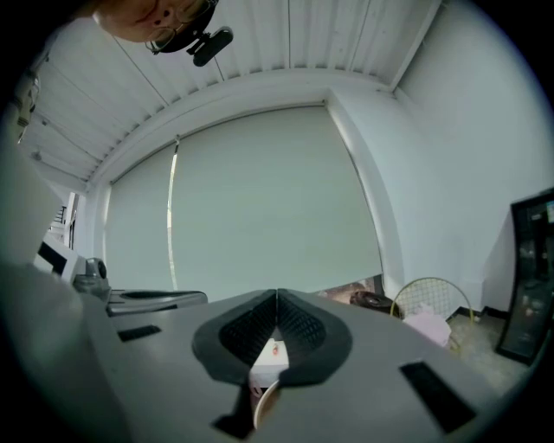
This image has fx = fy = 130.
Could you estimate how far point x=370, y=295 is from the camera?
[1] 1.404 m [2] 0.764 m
2

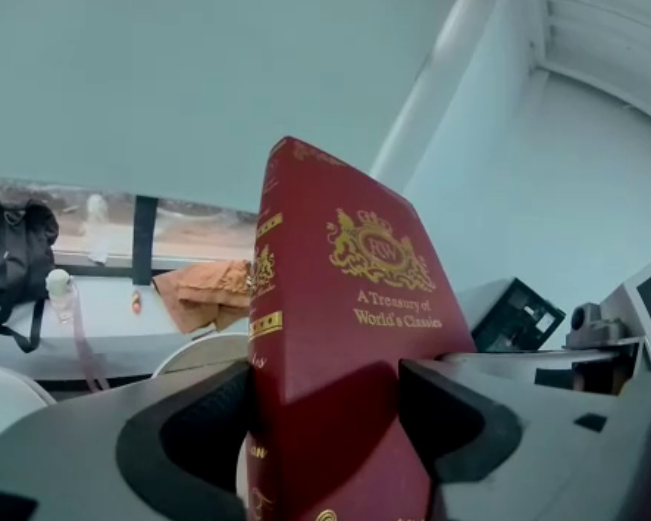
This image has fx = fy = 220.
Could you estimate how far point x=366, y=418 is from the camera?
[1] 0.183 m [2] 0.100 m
2

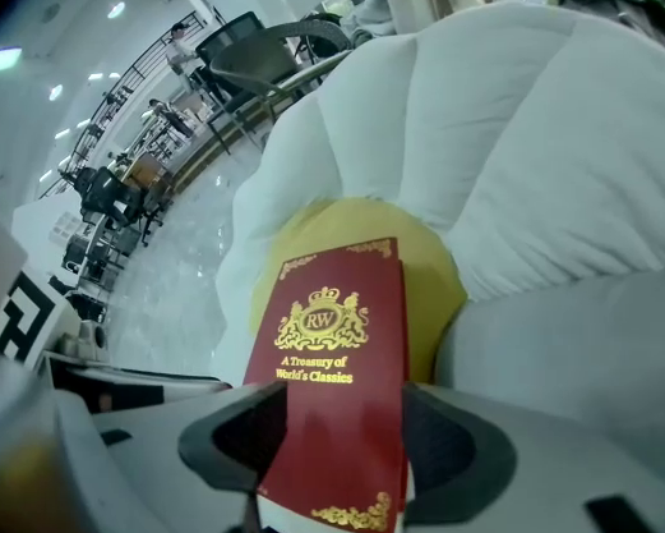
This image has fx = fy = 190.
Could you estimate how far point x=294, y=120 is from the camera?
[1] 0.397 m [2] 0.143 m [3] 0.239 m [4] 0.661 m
1

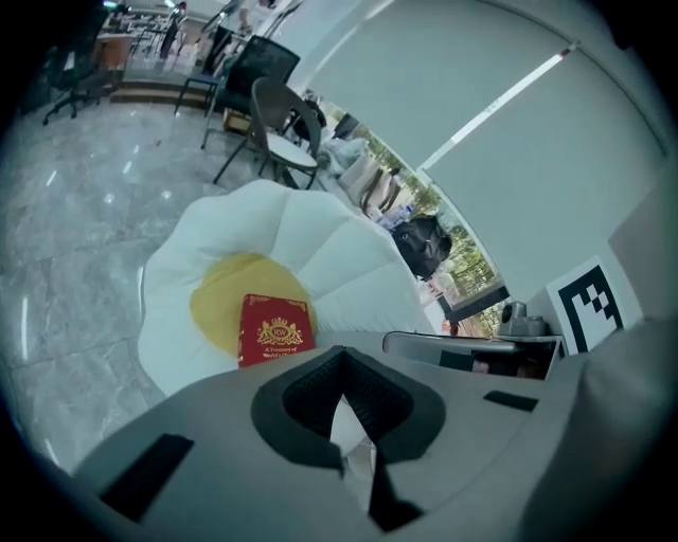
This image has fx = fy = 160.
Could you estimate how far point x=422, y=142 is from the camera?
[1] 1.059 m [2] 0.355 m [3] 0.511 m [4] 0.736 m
4

